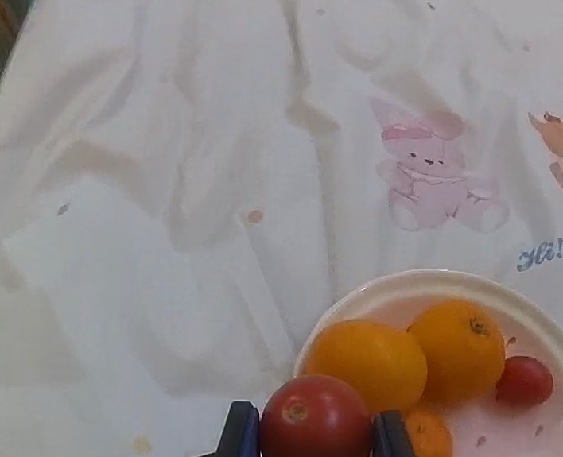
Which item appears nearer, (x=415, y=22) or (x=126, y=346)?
(x=126, y=346)

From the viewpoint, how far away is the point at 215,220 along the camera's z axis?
1.106 feet

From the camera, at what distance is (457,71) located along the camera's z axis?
47.6 cm

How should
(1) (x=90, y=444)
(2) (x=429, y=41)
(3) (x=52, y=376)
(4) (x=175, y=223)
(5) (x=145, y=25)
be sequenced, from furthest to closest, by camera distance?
(2) (x=429, y=41), (5) (x=145, y=25), (4) (x=175, y=223), (3) (x=52, y=376), (1) (x=90, y=444)

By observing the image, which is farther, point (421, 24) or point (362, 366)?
point (421, 24)

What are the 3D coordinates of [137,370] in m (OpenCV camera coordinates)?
(-0.081, 0.077, 0.255)

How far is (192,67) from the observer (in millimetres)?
441

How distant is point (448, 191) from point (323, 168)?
10.3 centimetres

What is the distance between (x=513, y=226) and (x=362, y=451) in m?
0.305

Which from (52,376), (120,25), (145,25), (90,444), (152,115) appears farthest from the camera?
(145,25)

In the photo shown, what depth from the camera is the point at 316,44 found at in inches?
18.79

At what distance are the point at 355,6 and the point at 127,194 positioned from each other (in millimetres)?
363

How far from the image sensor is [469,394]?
251 millimetres

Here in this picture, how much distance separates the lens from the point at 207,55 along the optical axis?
0.455m

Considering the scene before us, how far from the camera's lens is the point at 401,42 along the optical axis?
1.648ft

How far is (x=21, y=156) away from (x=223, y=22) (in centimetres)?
26.1

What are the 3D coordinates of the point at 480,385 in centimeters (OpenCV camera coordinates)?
(11.2, 8.7, 24.9)

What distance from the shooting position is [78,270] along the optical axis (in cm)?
29.2

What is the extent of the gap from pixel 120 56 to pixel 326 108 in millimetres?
190

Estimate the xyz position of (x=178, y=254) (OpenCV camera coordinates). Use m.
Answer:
(-0.068, 0.016, 0.318)

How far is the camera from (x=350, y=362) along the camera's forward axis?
226mm

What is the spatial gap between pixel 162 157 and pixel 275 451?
0.965 feet

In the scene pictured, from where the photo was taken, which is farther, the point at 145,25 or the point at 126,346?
the point at 145,25
